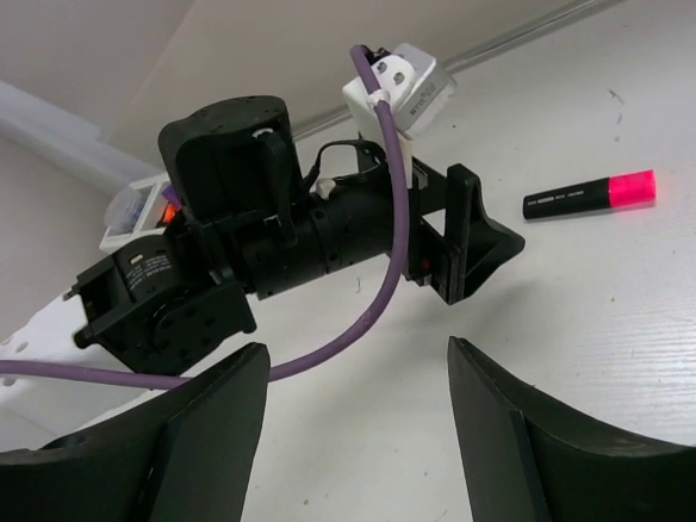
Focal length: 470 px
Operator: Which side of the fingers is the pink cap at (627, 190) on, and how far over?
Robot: Probably 0.209 metres to the right.
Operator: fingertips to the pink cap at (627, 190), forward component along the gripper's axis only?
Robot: 0.218 metres or so.
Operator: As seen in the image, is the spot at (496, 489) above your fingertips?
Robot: No.
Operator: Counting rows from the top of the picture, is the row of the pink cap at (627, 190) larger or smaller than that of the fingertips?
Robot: The row number is smaller for the pink cap at (627, 190).
